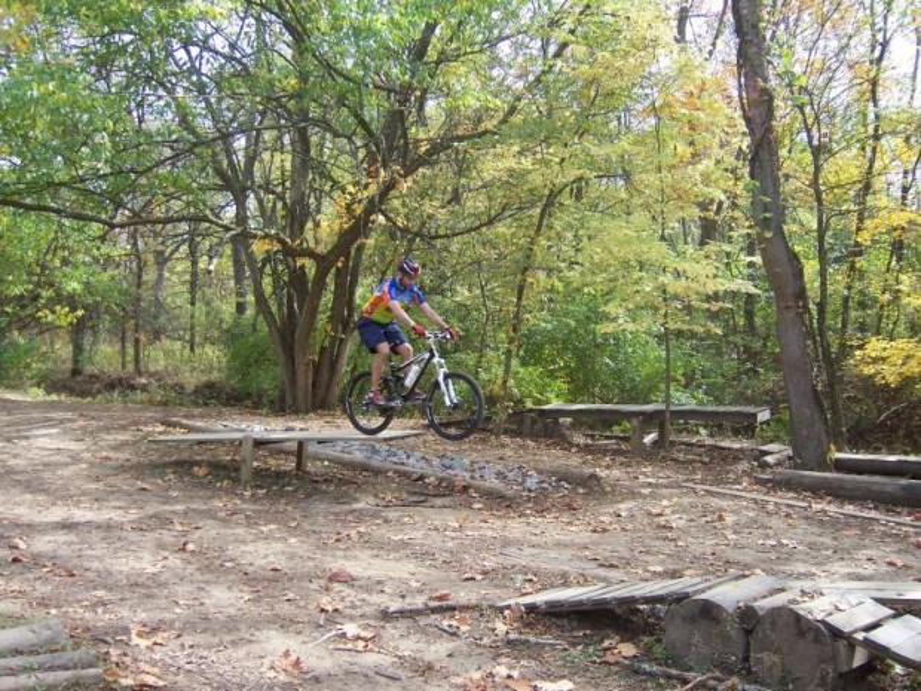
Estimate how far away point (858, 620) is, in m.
3.824
